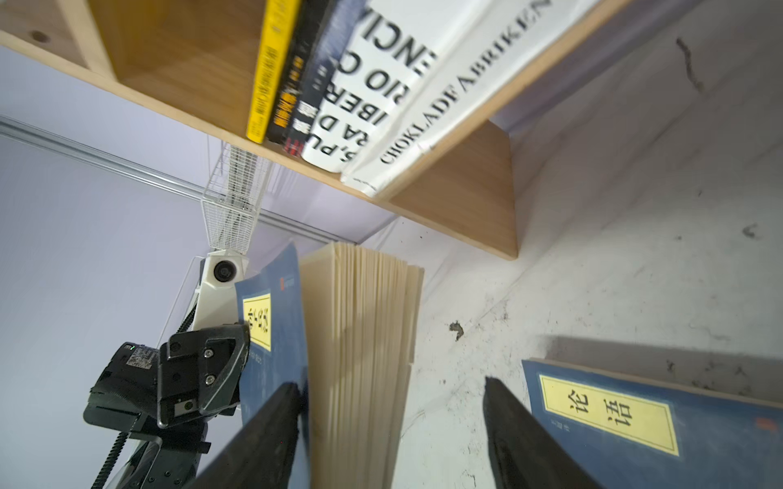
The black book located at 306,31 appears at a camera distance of 0.139 meters.
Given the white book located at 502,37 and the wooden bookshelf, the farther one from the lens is the wooden bookshelf.
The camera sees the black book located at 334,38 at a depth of 0.144 meters.
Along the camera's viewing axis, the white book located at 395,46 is 0.144 meters out.
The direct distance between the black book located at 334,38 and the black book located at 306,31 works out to 0.014 meters.
